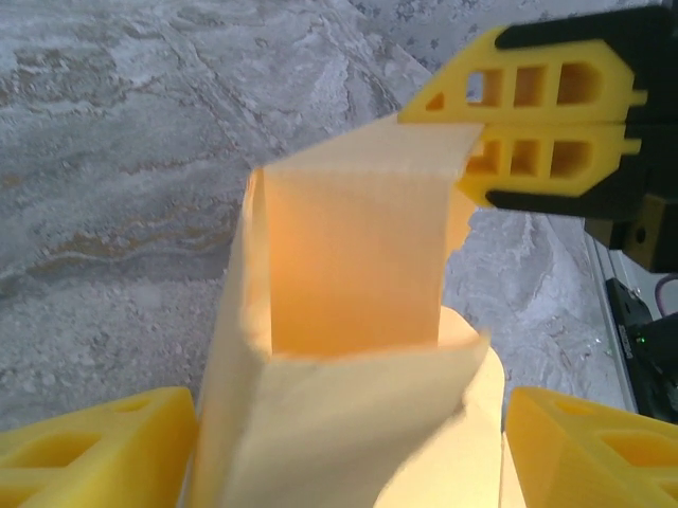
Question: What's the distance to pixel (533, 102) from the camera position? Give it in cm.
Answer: From where the picture was taken, pixel (533, 102) is about 11.4 centimetres away.

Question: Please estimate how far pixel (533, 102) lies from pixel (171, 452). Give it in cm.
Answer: The direct distance between pixel (533, 102) and pixel (171, 452) works out to 12.3 centimetres.

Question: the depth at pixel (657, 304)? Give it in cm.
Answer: The depth at pixel (657, 304) is 54.1 centimetres.

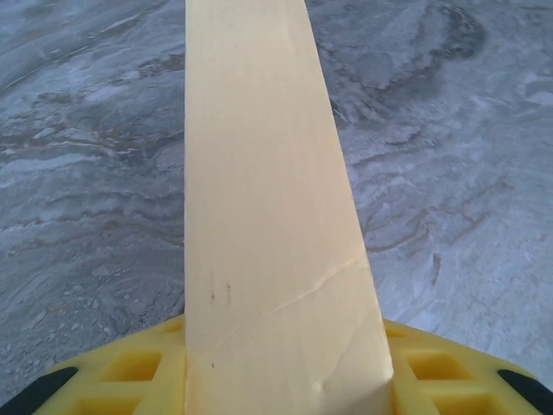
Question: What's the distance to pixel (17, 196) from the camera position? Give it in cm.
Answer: From where the picture was taken, pixel (17, 196) is about 24.4 centimetres away.

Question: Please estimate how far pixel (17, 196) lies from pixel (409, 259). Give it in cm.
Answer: The direct distance between pixel (17, 196) and pixel (409, 259) works out to 28.4 centimetres.

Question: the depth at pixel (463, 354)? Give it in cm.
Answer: The depth at pixel (463, 354) is 6.7 centimetres.

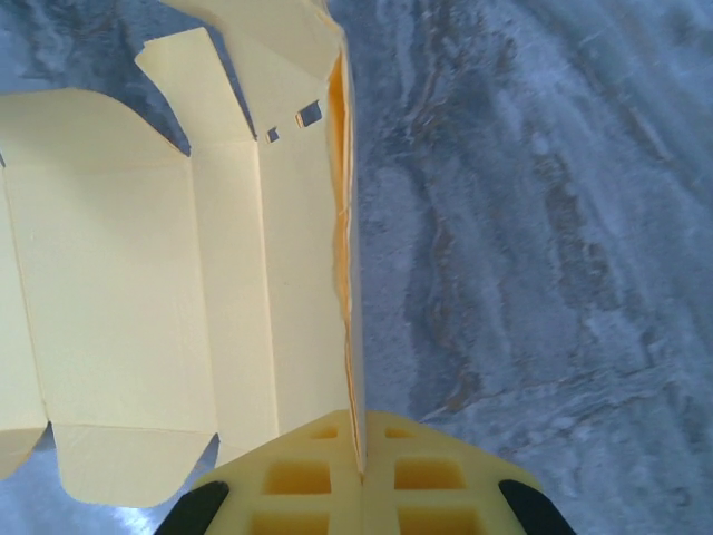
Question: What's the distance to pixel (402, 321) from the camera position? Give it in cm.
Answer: From where the picture was taken, pixel (402, 321) is about 28.3 centimetres away.

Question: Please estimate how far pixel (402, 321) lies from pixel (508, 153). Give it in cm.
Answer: The direct distance between pixel (402, 321) and pixel (508, 153) works out to 14.1 centimetres.

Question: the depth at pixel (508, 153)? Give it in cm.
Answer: The depth at pixel (508, 153) is 30.7 centimetres.

